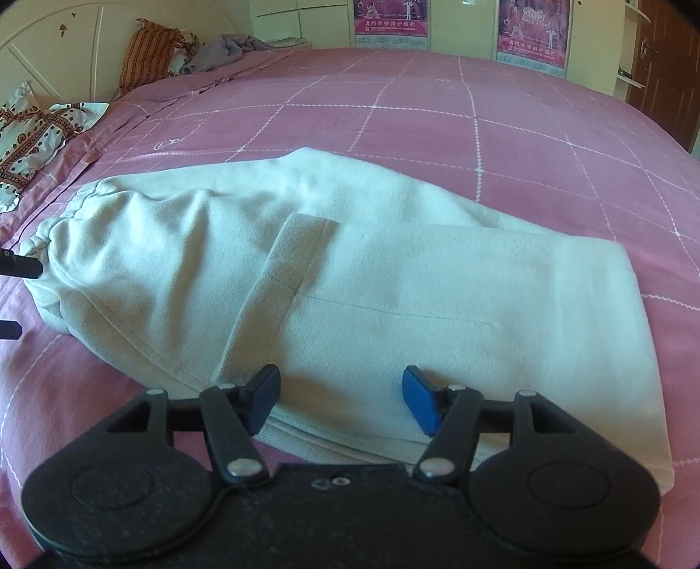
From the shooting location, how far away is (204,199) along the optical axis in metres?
0.27

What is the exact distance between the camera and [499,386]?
0.15m

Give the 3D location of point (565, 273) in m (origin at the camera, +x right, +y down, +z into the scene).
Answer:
(0.160, -0.018, 0.195)

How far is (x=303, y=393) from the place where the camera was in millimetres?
159

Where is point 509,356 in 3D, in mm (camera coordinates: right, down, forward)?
(94, 32, 166)

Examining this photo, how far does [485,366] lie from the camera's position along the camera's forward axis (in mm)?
163

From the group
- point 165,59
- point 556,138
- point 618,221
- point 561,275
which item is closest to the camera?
point 561,275

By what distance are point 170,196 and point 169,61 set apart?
3.184 feet

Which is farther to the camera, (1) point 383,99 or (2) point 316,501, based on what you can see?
(1) point 383,99

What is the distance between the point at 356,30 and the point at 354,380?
1839mm

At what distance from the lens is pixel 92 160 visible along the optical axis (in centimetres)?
48.7

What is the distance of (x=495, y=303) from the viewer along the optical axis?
19.0cm

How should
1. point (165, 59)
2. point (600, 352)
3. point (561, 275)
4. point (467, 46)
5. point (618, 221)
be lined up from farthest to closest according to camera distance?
point (467, 46) > point (165, 59) > point (618, 221) > point (561, 275) > point (600, 352)

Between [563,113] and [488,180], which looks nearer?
[488,180]

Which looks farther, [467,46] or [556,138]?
[467,46]

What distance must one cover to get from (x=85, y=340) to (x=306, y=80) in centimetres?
65.0

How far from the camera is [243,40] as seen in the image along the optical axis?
3.047ft

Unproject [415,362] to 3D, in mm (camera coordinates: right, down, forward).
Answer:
(38, 33, 168)

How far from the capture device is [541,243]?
0.21 m

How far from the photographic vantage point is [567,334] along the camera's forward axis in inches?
6.70

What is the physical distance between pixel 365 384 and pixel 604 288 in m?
0.19

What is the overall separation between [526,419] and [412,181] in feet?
0.77

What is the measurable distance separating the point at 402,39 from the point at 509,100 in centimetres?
126.8
